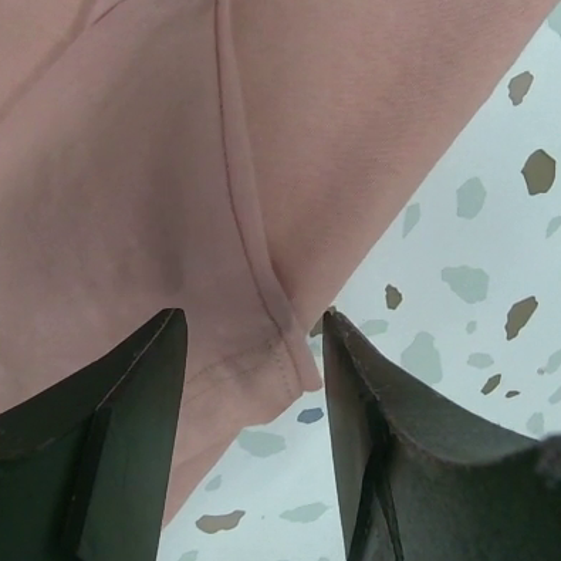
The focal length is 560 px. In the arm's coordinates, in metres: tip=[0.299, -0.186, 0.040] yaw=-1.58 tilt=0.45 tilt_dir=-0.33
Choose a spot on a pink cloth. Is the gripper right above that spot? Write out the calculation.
Pink cloth: pixel (118, 102)
Where the gripper would land: (244, 281)
Offset right in the picture ≈ -0.031 m
Offset up in the picture ≈ 0.054 m
Picture right, in the arm's axes = (cos(yaw), sin(yaw)) = (cos(-1.58), sin(-1.58)) = (-0.009, -1.000)
Picture up, in the arm's axes = (-sin(yaw), cos(yaw)) = (1.000, -0.009)
Move = offset right × picture right + offset up × picture up = -0.031 × (-0.009, -1.000) + 0.054 × (1.000, -0.009) = (0.054, 0.031) m
New position = tip + move = (0.299, -0.186) + (0.054, 0.031) = (0.353, -0.155) m
Length of the move = √(0.054² + 0.031²) = 0.062 m
Lined up (within 0.02 m)? 0.062 ≥ 0.02, so no
